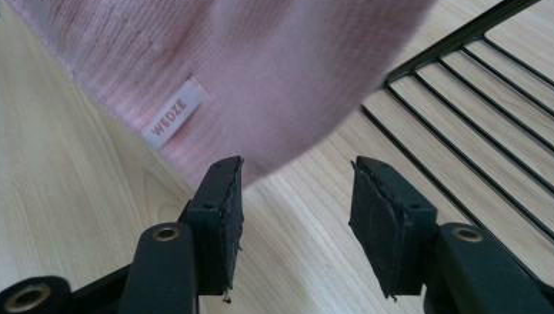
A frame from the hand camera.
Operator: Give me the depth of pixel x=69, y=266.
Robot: approx. 6.9 inches
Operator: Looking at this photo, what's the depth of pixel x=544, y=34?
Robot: approx. 12.0 inches
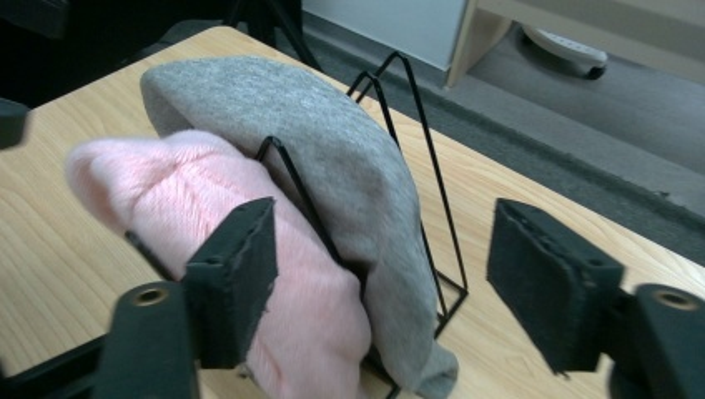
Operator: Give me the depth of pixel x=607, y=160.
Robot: approx. 48.0 inches
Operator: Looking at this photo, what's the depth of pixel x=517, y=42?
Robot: approx. 65.4 inches
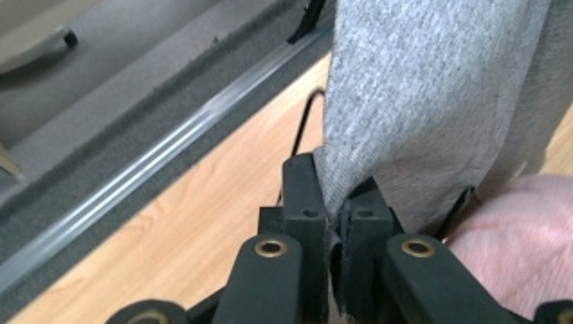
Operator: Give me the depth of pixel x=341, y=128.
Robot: approx. 3.6 inches
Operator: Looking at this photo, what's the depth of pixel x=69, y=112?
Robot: approx. 53.7 inches
